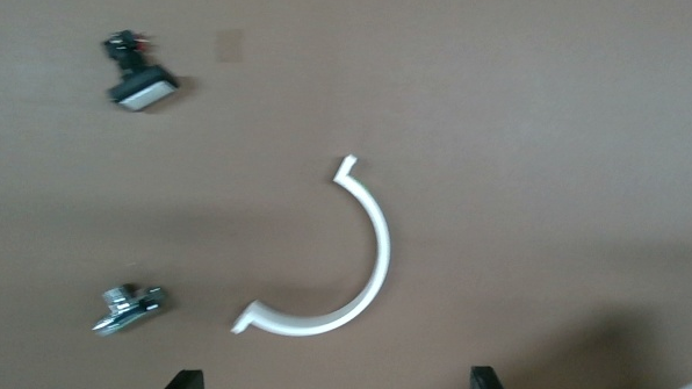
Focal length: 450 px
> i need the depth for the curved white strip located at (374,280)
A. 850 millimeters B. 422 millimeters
B
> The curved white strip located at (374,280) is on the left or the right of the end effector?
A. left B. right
B
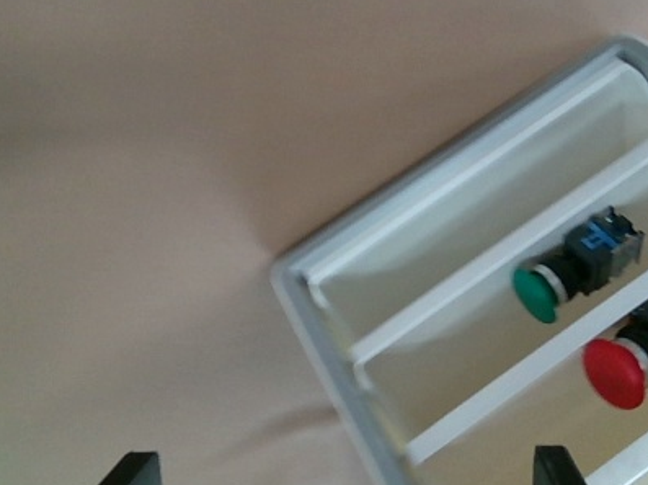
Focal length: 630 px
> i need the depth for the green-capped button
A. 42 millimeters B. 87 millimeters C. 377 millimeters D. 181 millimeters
C
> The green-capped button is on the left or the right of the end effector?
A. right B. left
A
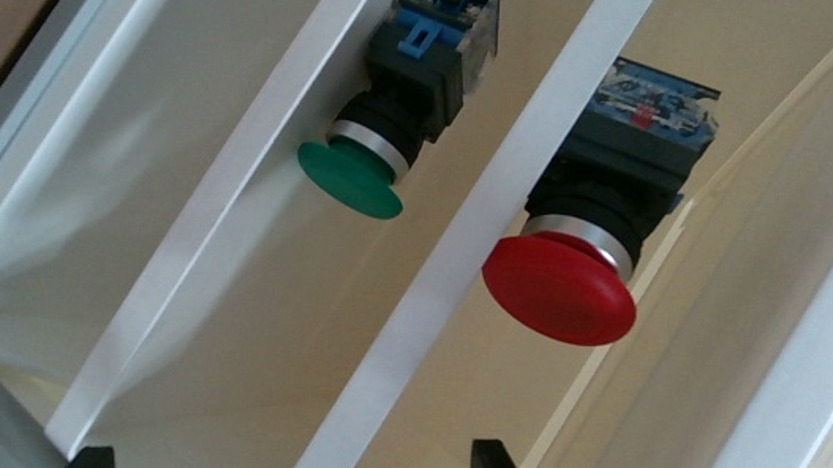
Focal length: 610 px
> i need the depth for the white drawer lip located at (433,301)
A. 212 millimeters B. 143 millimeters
B
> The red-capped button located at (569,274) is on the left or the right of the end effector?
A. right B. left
A
